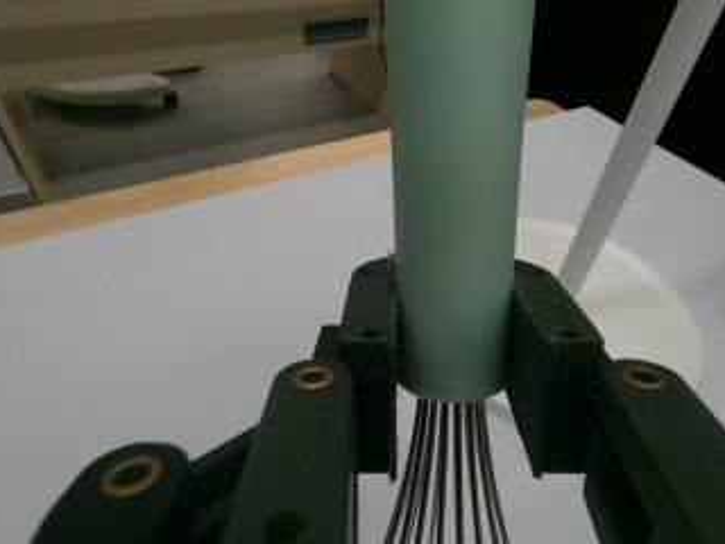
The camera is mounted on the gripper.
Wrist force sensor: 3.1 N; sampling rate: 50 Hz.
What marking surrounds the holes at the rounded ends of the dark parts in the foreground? Brass-coloured rings
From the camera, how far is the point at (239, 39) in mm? 1383
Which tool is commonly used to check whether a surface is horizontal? A spirit level
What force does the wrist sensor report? 3.1 N
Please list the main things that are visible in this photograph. Whisk, gripper, table, white pole, round white base
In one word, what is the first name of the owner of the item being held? Unknown
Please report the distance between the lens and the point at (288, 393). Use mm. 68
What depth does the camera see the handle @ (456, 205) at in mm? 83
